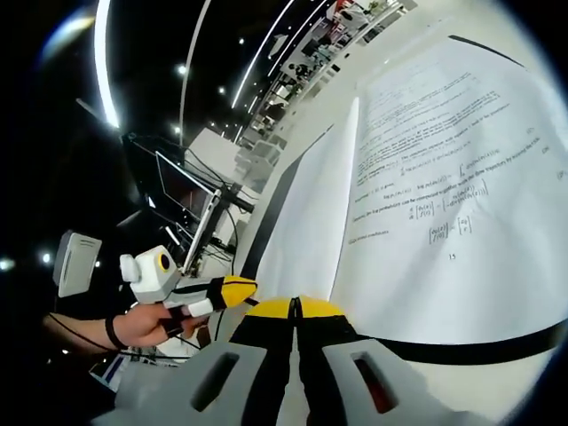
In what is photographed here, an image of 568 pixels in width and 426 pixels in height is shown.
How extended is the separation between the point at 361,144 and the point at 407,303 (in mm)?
152

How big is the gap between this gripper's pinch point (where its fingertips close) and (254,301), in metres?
0.12

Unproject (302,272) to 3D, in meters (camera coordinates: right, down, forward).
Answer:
(0.010, 0.048, 0.157)

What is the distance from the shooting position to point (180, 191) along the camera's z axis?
0.60m

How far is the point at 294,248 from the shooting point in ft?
0.64

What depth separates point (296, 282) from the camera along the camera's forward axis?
0.16 metres

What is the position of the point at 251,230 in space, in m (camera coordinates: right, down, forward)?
(-0.102, 0.034, 0.479)

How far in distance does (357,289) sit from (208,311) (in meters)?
0.20

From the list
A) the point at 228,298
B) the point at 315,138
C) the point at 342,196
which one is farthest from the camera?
the point at 315,138

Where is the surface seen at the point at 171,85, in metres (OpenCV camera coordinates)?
(-2.121, -2.342, 2.202)

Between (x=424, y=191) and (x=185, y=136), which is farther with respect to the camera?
(x=185, y=136)

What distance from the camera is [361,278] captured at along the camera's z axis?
0.312 ft

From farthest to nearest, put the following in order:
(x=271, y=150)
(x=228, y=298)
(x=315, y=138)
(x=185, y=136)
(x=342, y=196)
1. (x=185, y=136)
2. (x=271, y=150)
3. (x=315, y=138)
4. (x=228, y=298)
5. (x=342, y=196)

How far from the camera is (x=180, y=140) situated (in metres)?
3.70

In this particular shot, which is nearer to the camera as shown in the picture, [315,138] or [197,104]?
[315,138]

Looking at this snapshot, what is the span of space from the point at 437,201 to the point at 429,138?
49 mm

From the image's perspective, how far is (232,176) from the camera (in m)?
4.15

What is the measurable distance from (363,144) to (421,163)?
0.08m

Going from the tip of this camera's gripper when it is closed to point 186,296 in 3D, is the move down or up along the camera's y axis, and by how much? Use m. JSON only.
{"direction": "down", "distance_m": 0.047}

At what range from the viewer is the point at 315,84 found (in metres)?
2.21

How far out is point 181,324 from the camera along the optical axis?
0.21 meters

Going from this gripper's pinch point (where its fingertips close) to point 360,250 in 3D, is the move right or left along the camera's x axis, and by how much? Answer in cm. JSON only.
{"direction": "right", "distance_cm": 3.8}

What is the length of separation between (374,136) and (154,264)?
0.955ft

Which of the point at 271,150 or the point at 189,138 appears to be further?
the point at 189,138

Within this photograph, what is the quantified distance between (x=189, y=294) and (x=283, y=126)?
2867 millimetres

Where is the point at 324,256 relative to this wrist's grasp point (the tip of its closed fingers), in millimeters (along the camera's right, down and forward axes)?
(21, -32, 14)

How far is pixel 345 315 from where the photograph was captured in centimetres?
9.1
